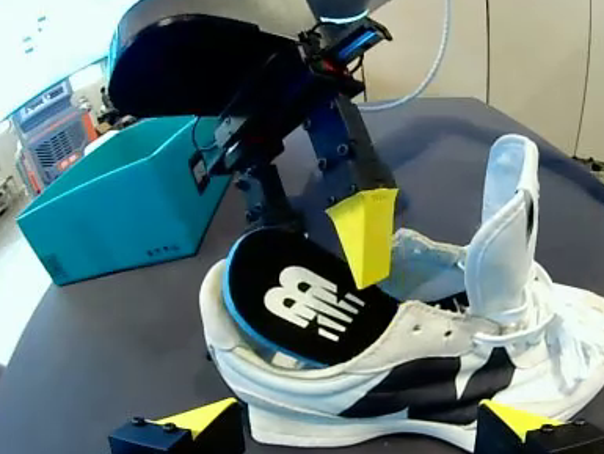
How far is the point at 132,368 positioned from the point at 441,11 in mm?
2223

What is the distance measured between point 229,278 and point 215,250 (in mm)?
273

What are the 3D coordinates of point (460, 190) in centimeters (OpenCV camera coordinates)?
(21.5, -5.6, 42.1)

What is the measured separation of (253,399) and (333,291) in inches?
3.24

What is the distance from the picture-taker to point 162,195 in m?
0.369

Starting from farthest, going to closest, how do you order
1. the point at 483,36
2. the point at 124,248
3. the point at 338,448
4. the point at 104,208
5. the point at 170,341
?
the point at 483,36 → the point at 124,248 → the point at 104,208 → the point at 170,341 → the point at 338,448

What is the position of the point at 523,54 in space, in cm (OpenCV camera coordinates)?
(133.9, -120.9, 159.8)

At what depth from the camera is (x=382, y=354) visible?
5.25 inches

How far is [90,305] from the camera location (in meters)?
0.384

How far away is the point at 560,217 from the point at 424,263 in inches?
12.21

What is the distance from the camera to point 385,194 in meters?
0.135

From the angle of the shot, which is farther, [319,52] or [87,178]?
[87,178]

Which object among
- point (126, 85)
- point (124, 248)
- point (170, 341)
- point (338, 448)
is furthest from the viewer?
point (124, 248)

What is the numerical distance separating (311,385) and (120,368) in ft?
0.796

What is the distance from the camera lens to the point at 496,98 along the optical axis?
5.975 feet

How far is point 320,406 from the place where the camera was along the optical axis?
6.13 inches

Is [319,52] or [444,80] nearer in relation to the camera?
[319,52]

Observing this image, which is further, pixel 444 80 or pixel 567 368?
pixel 444 80

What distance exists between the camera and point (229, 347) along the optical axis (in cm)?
16.4

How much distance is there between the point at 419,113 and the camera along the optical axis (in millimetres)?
766

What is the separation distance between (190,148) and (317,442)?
1.290 feet

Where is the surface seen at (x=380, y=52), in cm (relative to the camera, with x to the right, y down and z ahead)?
(44.6, -114.1, 189.2)

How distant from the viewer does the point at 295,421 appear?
0.181 m
